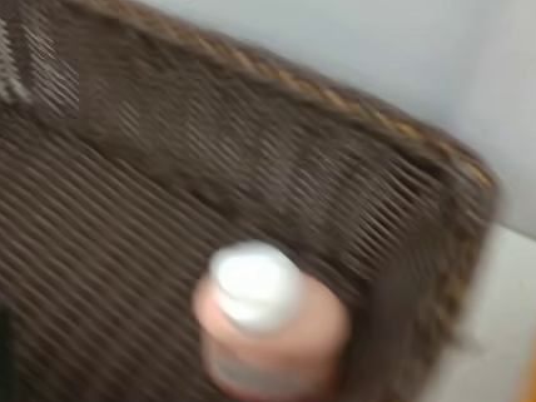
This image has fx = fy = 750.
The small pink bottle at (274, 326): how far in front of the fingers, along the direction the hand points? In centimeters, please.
Around 10.7 centimeters forward.
